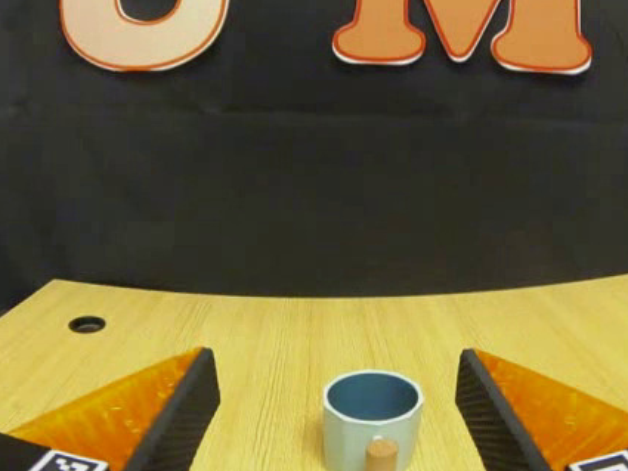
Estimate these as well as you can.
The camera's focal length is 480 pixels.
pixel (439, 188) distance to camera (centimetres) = 69.2
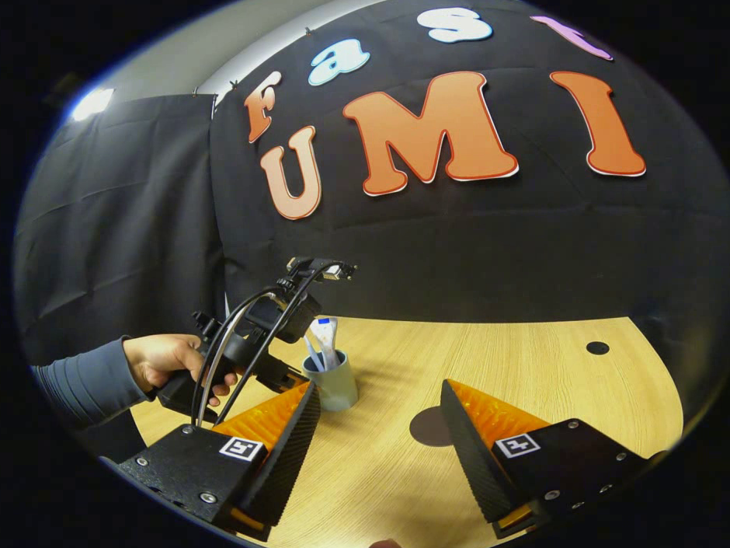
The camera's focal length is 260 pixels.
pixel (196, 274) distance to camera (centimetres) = 81.7
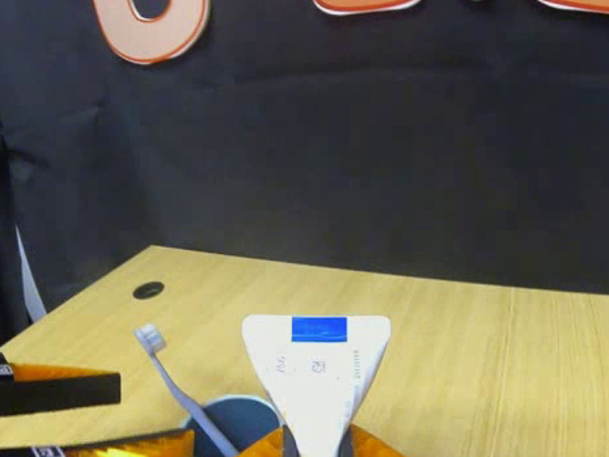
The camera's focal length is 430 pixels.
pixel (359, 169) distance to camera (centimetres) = 49.3
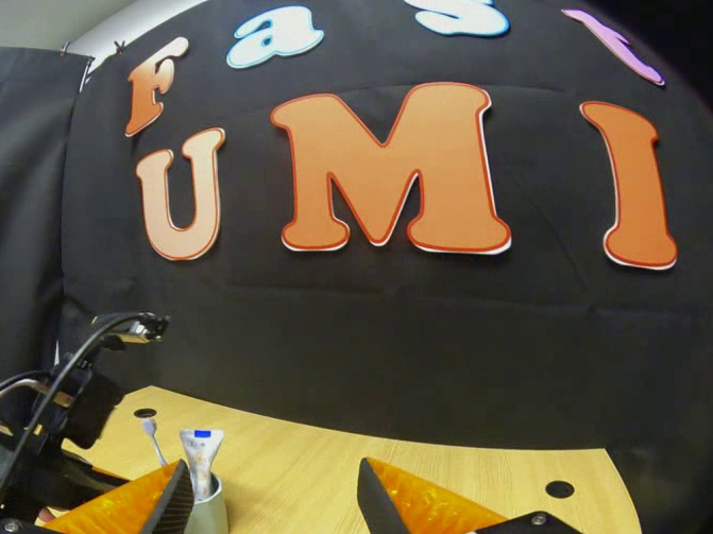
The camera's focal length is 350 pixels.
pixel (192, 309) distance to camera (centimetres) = 65.4
